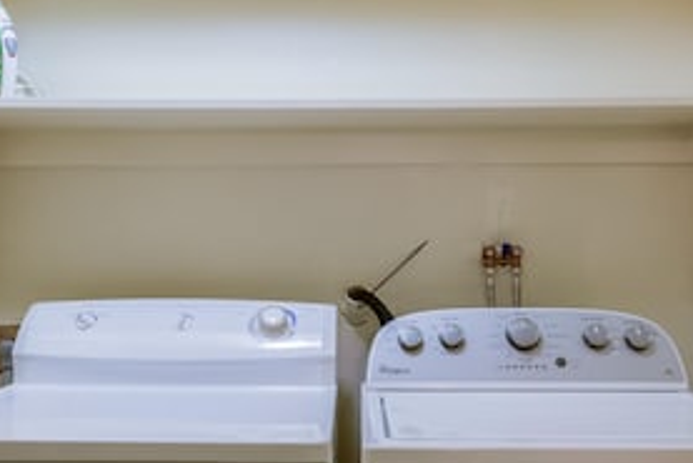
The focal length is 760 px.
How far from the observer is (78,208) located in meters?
1.75

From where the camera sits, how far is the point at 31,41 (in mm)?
1762

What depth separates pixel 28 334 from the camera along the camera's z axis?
1526 millimetres

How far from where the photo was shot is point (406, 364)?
1491 millimetres

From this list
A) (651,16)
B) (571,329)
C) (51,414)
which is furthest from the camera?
(651,16)

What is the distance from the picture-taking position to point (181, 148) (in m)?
1.74

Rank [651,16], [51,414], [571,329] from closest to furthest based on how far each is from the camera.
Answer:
[51,414] → [571,329] → [651,16]

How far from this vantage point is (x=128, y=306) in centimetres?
157

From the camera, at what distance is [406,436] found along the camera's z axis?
1.06m

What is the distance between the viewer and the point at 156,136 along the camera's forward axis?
1740 millimetres

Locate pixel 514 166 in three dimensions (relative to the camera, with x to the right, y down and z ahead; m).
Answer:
(0.39, -0.15, 1.76)

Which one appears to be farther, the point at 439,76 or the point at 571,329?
the point at 439,76

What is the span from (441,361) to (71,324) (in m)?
0.76

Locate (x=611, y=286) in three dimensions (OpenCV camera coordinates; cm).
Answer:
(62, 13, 176)

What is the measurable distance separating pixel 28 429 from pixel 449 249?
1.00 m

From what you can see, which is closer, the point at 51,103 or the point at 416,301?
the point at 51,103

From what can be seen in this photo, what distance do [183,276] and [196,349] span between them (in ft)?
0.95

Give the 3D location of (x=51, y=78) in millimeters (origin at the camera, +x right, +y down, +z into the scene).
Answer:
(-688, -354, 1760)

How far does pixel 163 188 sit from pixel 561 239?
3.05 feet

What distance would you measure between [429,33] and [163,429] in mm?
1117

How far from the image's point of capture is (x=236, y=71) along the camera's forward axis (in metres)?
1.77

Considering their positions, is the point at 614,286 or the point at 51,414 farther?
the point at 614,286

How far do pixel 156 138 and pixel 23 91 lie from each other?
0.97 ft
